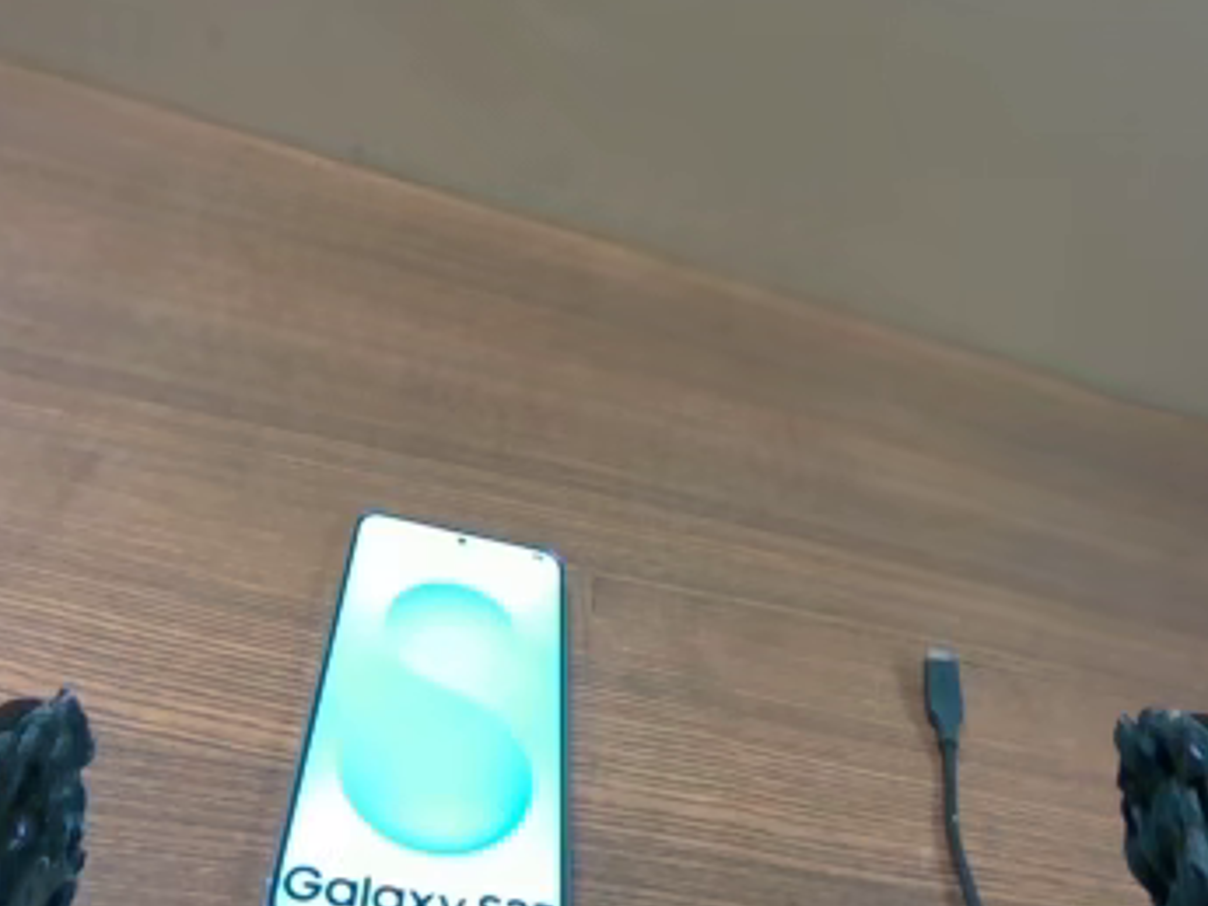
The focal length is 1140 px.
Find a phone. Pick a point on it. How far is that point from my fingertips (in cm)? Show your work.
Where the fingertips would meet: at (614, 765), depth ≈ 9.5 cm
Phone: at (418, 886), depth ≈ 26.3 cm
Ahead = object depth - fingertip depth = 26.3 - 9.5 = 16.8 cm
Right of the fingertips ≈ -4.7 cm
Down from the fingertips ≈ 8.8 cm
Total distance = √(ahead² + right² + down²) = √(16.8² + (-4.7)² + 8.8²) = 19.5 cm
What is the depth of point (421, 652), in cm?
32.3
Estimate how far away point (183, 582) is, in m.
0.325
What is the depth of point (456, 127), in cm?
60.2
